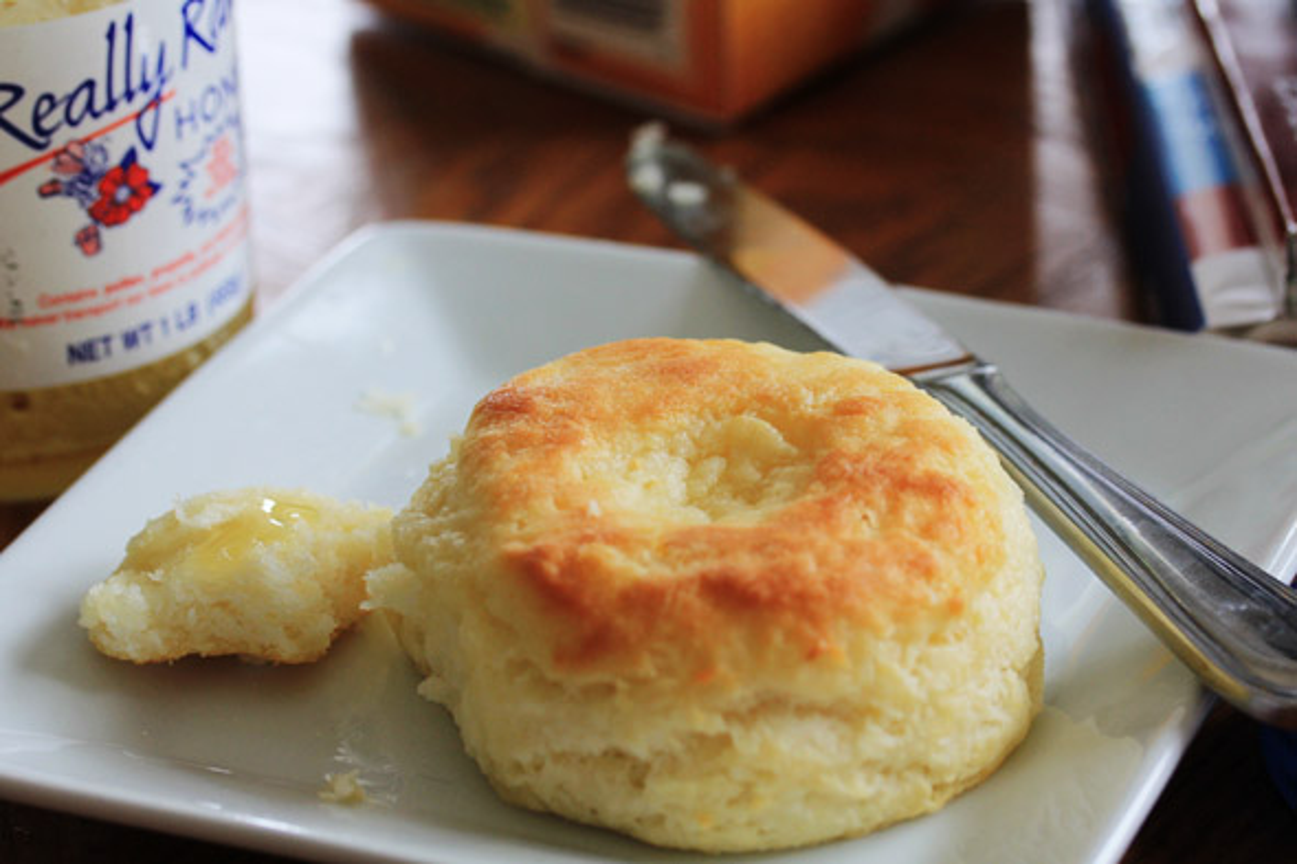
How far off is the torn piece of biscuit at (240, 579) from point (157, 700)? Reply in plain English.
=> Somewhere around 0.017 meters.
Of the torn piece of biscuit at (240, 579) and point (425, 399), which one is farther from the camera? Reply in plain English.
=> Point (425, 399) sits farther back.
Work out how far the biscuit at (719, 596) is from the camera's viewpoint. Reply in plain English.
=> 0.255 meters, roughly.
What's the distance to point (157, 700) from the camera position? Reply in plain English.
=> It's roughly 0.286 meters from the lens.
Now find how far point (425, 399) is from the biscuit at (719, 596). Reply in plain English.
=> ~0.111 meters
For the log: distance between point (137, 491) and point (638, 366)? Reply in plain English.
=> Best guess: 0.072 meters.
